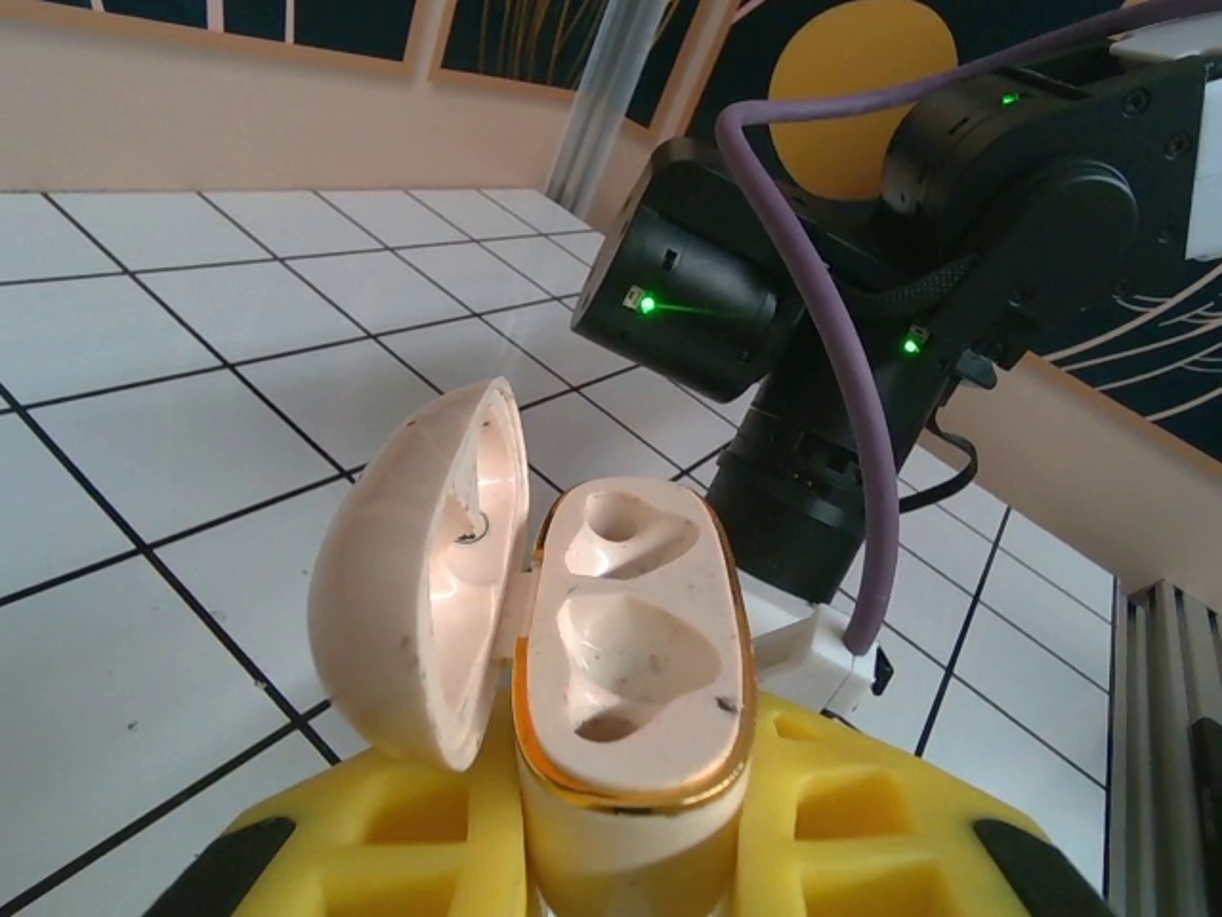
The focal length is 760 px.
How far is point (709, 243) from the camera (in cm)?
22.6
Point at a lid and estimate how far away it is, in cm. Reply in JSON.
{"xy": [422, 545], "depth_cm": 6.2}
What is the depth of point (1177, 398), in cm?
63.8
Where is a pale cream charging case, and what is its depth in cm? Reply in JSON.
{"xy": [621, 629], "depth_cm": 7.9}
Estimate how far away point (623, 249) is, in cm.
22.2
